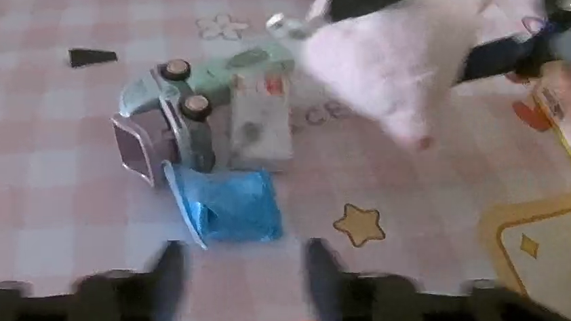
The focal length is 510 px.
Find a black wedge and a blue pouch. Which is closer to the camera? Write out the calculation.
Black wedge: at (93, 56), depth ≈ 32.3 cm
Blue pouch: at (230, 203), depth ≈ 21.8 cm
Compare the depths: 21.8 < 32.3
Closer: blue pouch
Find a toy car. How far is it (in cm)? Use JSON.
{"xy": [177, 102], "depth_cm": 23.8}
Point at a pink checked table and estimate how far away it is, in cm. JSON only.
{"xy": [7, 68], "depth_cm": 31.3}
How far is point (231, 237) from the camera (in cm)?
22.4
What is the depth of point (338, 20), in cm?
21.7
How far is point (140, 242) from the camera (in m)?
0.226
